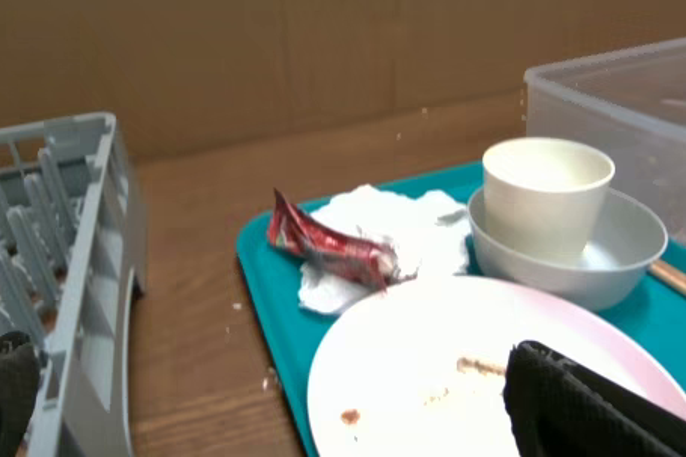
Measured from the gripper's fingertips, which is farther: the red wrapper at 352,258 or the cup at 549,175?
cup

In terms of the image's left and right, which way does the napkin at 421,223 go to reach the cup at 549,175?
right

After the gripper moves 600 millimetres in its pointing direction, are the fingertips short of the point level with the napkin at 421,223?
nope

